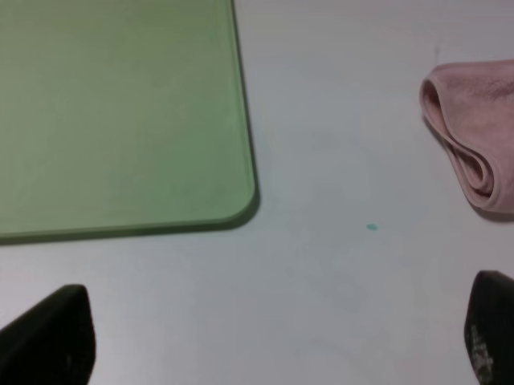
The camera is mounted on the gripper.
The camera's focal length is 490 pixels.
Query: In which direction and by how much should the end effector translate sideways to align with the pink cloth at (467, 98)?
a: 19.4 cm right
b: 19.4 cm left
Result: a
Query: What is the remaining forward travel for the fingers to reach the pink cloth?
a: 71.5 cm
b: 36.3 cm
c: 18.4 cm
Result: b
